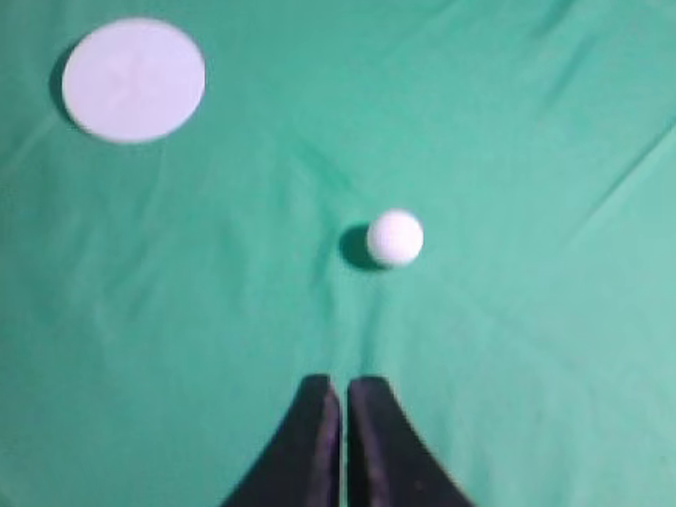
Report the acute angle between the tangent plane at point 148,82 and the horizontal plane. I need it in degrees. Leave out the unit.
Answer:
6
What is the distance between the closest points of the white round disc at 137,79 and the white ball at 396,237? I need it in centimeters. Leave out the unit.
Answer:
20
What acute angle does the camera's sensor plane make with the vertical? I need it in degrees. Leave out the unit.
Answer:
64
